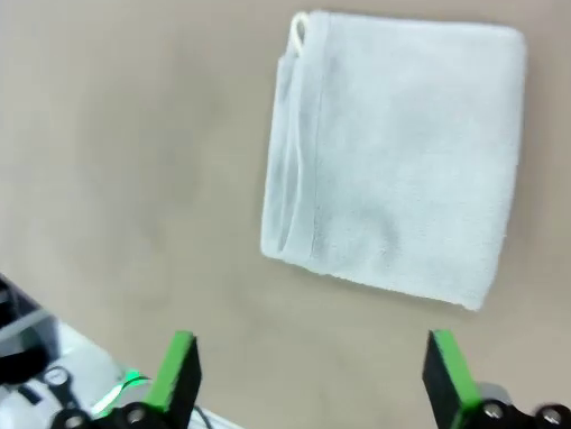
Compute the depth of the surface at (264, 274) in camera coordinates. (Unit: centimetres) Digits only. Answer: 35
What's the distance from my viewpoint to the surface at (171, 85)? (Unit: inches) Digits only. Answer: 13
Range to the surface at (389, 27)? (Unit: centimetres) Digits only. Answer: 26
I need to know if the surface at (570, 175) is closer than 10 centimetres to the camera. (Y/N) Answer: N
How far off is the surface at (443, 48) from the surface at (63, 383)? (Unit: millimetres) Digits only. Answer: 690
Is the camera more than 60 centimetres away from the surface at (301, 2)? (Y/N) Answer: N
